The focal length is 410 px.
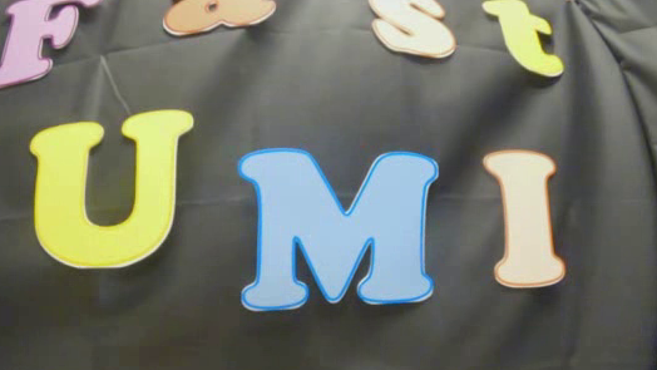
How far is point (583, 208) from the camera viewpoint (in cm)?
110.1

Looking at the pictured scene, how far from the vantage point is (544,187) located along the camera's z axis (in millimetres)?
1102

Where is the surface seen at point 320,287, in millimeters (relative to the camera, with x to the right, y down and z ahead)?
(-17, 285, 960)

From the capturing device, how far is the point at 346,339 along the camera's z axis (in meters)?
0.932

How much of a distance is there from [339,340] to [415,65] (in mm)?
928

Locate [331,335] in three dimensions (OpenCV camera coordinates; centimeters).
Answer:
(1.6, 41.8, 93.1)

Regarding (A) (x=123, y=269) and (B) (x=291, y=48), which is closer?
(A) (x=123, y=269)

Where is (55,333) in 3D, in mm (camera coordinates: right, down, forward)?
(-719, 410, 814)

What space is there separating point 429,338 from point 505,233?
1.289 ft

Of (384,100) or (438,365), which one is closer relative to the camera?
(438,365)

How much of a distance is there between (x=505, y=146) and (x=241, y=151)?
2.523ft

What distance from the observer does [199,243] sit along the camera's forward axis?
0.953 metres

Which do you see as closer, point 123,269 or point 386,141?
point 123,269

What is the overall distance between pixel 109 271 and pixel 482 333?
1012 mm

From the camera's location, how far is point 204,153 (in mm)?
1029

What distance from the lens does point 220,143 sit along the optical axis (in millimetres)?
1043

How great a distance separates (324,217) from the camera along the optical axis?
1009 mm

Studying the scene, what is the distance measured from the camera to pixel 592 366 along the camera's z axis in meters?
0.963

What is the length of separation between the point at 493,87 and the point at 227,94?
80.2 cm

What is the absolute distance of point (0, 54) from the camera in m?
1.034

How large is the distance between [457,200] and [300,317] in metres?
0.556
